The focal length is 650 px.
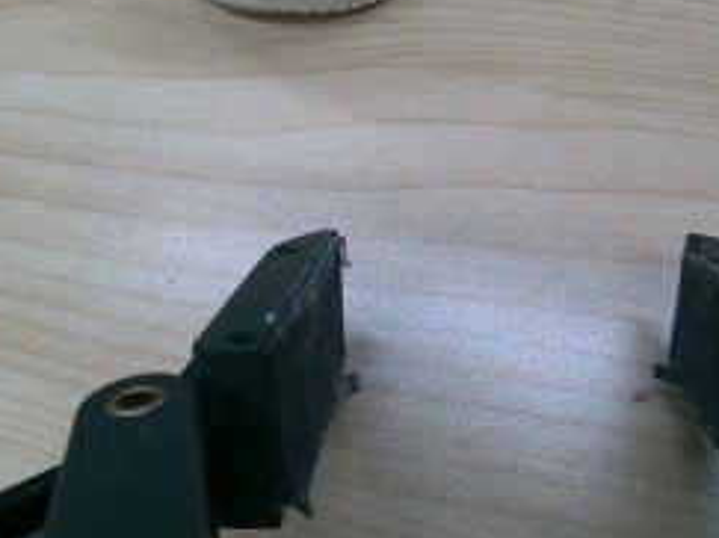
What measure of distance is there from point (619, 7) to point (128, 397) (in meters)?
0.13

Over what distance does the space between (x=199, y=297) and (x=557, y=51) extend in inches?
3.59

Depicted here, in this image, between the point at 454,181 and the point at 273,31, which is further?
the point at 273,31

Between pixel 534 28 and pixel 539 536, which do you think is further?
pixel 534 28

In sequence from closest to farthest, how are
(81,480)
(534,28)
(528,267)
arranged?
(81,480) < (528,267) < (534,28)

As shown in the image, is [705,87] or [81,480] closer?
[81,480]

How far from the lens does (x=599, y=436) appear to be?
3.85 inches

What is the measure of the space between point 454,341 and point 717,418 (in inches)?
1.75

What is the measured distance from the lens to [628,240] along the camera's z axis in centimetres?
11.3

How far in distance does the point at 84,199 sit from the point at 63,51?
43mm

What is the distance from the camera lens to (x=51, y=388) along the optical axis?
4.50 inches

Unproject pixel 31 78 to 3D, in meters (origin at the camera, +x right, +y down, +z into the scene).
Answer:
(-0.070, -0.041, 0.150)

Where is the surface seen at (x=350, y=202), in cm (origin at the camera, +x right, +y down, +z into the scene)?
(-0.1, -1.3, 12.5)

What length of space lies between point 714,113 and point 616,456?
76 mm

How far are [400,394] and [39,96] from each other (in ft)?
0.34

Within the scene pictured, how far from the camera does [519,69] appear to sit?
0.14 m

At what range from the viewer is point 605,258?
0.11m

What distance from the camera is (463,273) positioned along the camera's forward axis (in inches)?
4.50

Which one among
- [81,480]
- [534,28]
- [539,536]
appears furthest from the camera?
[534,28]

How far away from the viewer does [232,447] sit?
0.07 m

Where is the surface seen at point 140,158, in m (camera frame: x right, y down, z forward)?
(-0.043, -0.022, 0.136)

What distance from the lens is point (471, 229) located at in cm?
11.9

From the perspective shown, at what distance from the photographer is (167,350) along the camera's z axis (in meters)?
0.12
